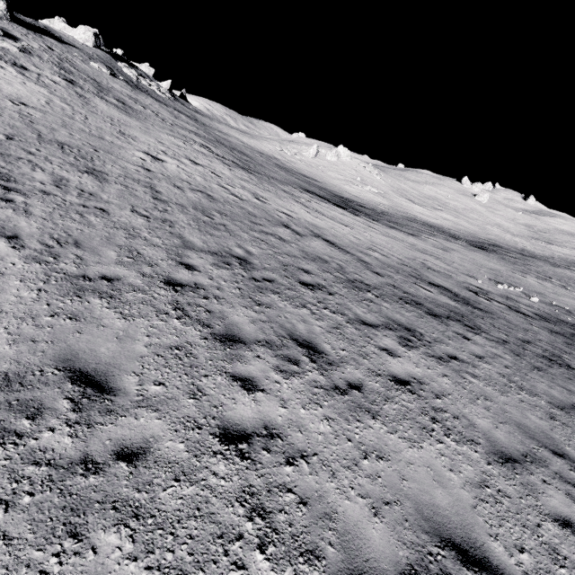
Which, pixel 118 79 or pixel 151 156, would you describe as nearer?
pixel 151 156

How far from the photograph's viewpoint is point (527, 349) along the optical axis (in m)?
10.8

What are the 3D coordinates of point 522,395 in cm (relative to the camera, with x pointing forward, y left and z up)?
(774, -632, -291)

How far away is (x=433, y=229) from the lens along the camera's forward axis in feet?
120

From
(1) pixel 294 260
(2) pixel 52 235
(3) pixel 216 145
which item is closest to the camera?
(2) pixel 52 235

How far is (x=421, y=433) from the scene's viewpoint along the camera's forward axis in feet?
17.8

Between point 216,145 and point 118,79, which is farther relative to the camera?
point 118,79

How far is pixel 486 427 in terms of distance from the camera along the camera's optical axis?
6.16 meters

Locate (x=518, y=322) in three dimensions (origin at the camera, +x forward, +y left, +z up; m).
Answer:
(13.22, -10.64, -1.63)

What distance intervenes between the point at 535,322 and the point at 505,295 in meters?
3.29

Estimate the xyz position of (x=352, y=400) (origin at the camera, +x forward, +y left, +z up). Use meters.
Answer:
(5.59, -1.27, -2.19)

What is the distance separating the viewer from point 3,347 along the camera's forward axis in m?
4.27

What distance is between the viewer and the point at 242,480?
3.73 metres

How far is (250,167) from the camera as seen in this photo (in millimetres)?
26047

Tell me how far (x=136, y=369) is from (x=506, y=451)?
281 inches

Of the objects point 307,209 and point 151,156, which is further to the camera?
point 307,209

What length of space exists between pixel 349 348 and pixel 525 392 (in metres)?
5.32

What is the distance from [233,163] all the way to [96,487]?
25.2 m

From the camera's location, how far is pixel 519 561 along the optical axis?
3.96 meters

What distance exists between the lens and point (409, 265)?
15.9 meters

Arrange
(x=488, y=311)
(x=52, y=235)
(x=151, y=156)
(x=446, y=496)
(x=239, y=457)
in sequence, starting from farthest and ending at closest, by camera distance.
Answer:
(x=151, y=156)
(x=488, y=311)
(x=52, y=235)
(x=446, y=496)
(x=239, y=457)

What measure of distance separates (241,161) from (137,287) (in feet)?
77.6

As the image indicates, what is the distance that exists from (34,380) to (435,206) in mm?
67003
